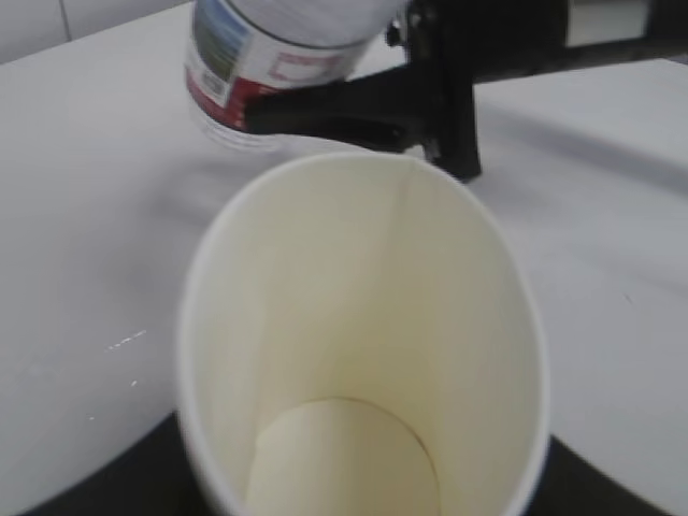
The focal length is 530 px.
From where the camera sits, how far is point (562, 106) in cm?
45.1

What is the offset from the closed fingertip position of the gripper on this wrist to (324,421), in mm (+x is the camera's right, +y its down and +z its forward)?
(-8, 21, 34)

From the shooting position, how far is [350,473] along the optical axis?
14.5 centimetres

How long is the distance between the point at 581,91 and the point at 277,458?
44.9 centimetres

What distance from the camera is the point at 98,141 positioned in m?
0.329

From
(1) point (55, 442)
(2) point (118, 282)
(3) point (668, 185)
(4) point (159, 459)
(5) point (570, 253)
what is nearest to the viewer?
(4) point (159, 459)

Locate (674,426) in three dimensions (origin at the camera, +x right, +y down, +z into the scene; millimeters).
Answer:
(136, 76, 219)

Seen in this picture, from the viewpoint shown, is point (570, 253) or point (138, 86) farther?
point (138, 86)

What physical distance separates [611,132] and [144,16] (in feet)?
1.400

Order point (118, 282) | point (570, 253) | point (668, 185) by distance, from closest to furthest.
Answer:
point (118, 282) → point (570, 253) → point (668, 185)

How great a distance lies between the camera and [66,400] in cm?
20.0

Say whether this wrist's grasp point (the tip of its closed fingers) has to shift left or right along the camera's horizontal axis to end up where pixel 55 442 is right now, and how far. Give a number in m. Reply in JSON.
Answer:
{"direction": "left", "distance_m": 0.104}

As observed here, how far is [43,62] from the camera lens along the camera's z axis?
1.314 ft

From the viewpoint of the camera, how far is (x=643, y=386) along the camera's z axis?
233 mm

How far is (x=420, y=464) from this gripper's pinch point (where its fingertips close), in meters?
0.045

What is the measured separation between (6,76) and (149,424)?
12.22 inches

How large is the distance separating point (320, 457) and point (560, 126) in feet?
1.184

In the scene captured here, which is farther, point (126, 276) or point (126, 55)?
point (126, 55)

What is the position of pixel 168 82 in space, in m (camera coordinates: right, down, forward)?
(-0.130, -0.117, 0.394)

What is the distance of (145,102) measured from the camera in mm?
369

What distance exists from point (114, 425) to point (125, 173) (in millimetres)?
160

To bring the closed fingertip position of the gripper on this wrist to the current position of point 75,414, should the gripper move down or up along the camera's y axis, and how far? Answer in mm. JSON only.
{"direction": "down", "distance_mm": 32}

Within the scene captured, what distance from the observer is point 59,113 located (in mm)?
350

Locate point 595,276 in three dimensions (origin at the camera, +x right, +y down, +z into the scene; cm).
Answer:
(13.5, 2.0, 28.7)

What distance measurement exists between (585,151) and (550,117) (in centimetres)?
5.1

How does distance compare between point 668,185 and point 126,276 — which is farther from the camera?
point 668,185

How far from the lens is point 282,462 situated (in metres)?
0.145
